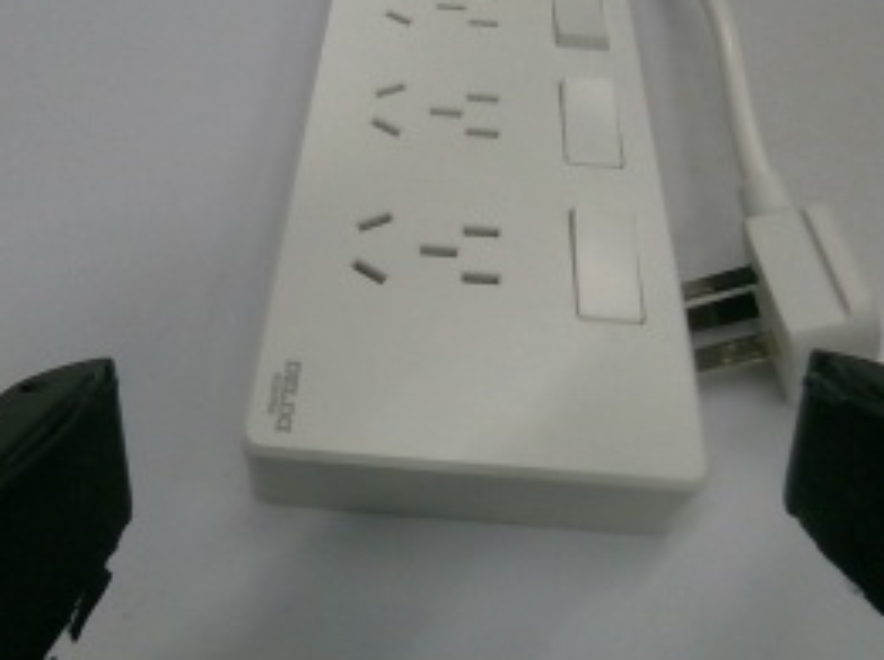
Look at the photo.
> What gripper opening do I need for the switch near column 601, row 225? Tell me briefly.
1.3 cm or so.
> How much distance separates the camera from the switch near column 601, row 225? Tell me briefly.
About 16.3 cm from the camera.
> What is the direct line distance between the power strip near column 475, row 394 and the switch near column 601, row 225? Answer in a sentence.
I'd say 5.2 cm.
